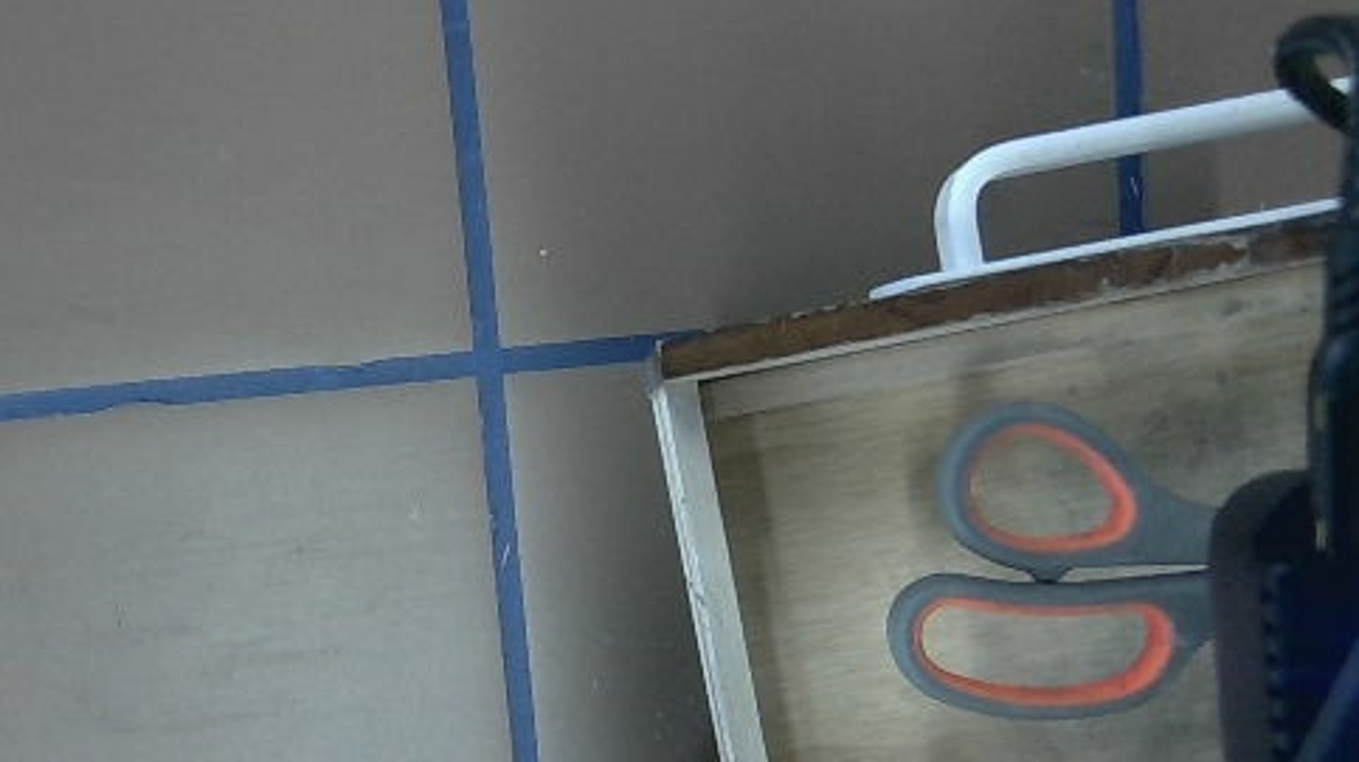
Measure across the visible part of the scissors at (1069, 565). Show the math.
True size ≈ 8.4 cm
Endpoints: (1017, 718), (1113, 441)
Size in pixels = sqrt((1113 - 1017)^2 + (718 - 441)^2) = 293 px
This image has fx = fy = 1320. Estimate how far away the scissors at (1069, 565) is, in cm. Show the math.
Depth = focal length * true size / size in pixels = 1320 * 8.4 / 293 = 37.8 cm
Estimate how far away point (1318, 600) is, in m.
0.232
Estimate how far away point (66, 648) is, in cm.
50.5
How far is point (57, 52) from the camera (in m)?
0.477
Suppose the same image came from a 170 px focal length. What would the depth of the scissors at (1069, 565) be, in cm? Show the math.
Depth = focal length * true size / size in pixels = 170 * 8.4 / 293 = 4.9 cm
